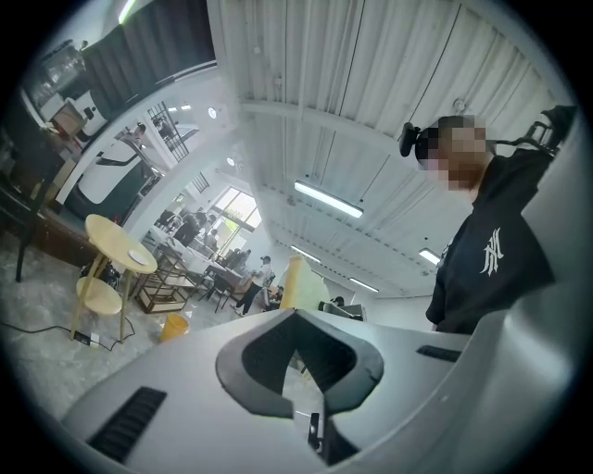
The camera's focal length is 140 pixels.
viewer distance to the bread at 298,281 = 0.18 m
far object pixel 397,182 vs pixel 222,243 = pixel 222,243
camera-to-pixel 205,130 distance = 5.31 m
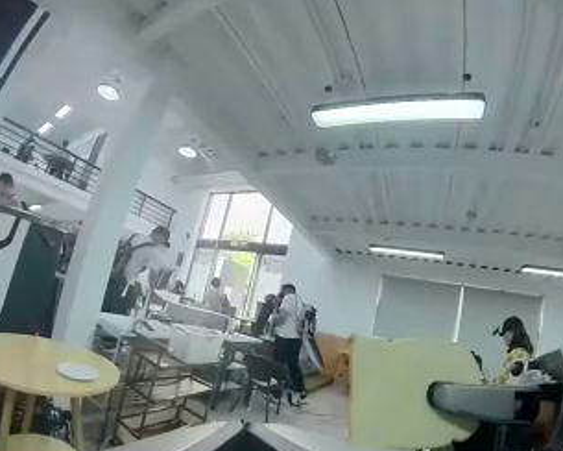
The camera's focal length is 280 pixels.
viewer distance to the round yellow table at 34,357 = 0.71 m
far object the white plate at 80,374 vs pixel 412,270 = pixel 412,270
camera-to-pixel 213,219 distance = 6.49 m
